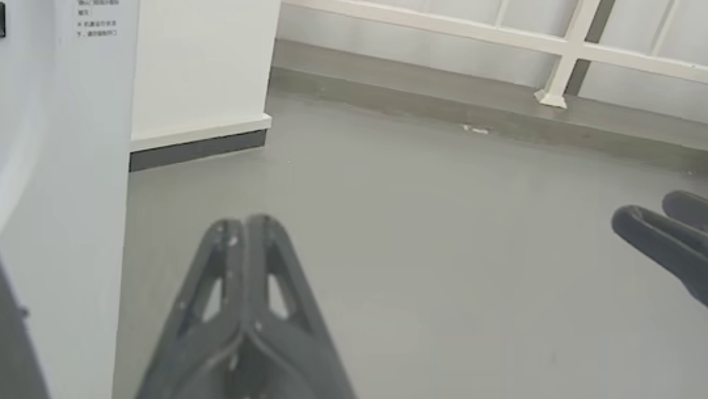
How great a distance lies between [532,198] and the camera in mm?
1495

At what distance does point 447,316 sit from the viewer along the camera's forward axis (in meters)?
1.041

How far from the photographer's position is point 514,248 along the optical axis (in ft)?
4.185

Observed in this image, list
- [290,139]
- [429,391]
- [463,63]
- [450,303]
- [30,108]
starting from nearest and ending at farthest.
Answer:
[30,108] < [429,391] < [450,303] < [290,139] < [463,63]

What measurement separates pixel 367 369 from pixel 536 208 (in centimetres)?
70.2

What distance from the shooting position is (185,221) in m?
1.088

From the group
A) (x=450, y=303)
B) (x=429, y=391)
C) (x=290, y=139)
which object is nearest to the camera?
(x=429, y=391)

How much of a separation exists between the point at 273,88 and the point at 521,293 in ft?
2.965

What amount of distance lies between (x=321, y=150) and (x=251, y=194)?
0.978 ft

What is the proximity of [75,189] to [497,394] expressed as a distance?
67.1 cm

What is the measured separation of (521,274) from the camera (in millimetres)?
1205

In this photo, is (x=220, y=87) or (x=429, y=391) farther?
(x=220, y=87)

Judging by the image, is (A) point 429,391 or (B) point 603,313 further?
(B) point 603,313

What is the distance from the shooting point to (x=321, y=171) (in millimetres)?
1387

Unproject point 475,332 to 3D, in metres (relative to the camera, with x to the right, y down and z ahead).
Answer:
(0.182, 0.205, 1.027)

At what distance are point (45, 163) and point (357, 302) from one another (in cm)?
66.3

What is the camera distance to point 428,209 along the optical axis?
1.342m

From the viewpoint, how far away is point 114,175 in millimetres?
468

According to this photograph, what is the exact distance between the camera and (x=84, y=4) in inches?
15.22

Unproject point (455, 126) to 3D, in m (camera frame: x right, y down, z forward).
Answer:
(0.266, -0.196, 1.788)

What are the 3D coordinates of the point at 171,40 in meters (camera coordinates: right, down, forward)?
(-0.334, -0.293, 1.143)

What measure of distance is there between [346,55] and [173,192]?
0.915 metres

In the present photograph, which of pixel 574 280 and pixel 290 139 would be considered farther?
pixel 290 139
